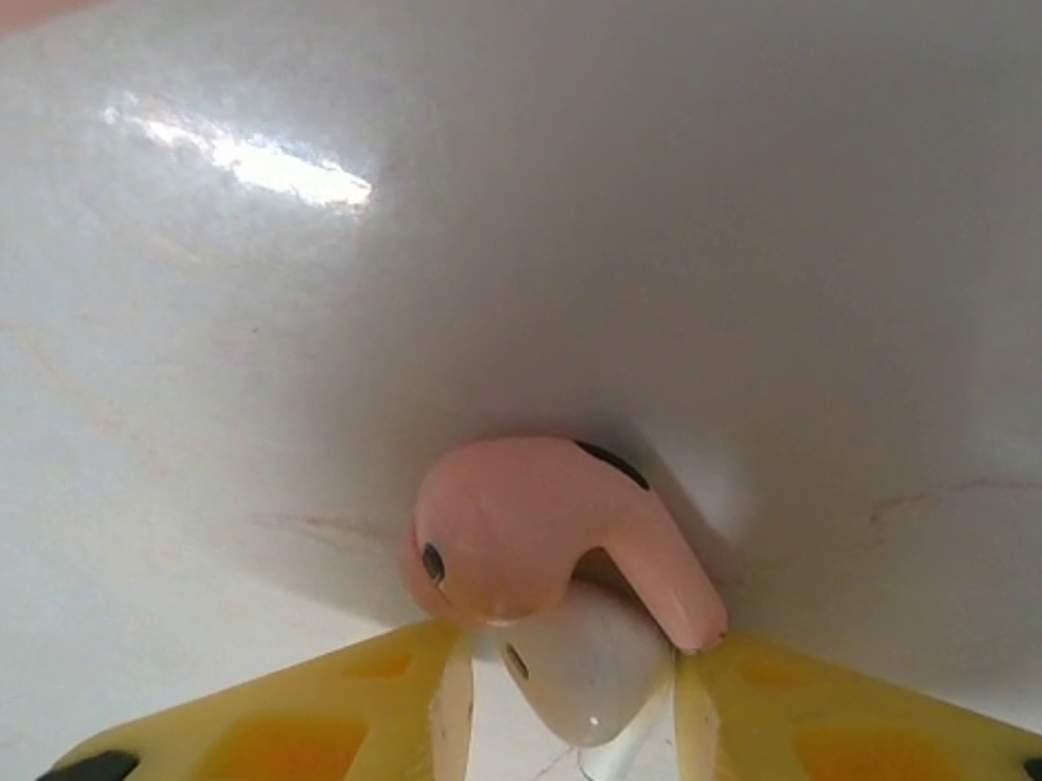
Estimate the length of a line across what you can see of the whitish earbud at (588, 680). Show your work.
True size ≈ 1.5 cm
Opposite edges: (538, 718), (655, 631)
Apparent size = √((655 - 538)² + (718 - 631)²) = 146 px
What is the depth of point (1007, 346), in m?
0.065
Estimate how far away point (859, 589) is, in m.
0.083
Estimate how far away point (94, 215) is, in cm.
6.8
